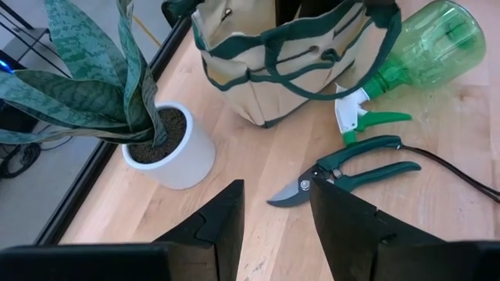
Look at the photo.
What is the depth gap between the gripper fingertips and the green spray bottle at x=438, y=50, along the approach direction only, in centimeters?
18.9 cm
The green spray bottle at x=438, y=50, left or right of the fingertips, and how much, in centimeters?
18.9 cm right
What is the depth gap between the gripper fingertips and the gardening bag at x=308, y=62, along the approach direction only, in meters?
0.162 m
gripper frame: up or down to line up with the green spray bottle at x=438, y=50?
up
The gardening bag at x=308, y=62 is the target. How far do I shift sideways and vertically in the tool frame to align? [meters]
0.044 m right, 0.046 m up
